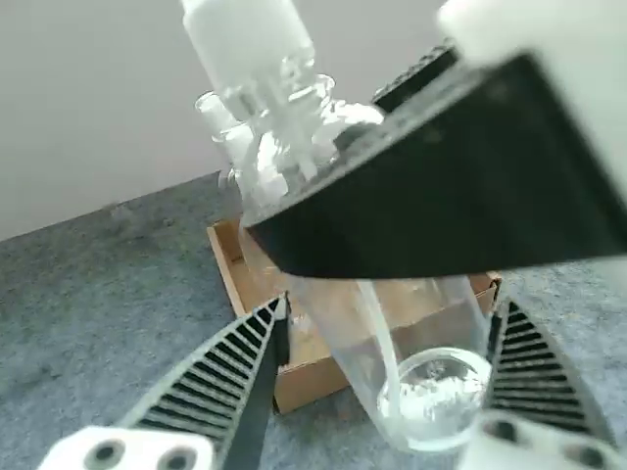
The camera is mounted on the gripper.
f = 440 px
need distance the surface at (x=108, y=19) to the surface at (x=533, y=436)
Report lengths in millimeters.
415

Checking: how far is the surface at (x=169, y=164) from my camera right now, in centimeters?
46

